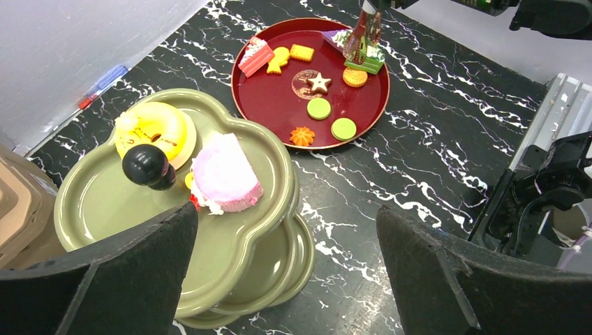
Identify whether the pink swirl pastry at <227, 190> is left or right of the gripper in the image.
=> left
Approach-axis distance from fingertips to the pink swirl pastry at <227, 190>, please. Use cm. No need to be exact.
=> 6 cm
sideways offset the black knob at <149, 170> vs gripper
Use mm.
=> left: 92 mm
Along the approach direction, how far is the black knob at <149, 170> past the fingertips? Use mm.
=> 46 mm
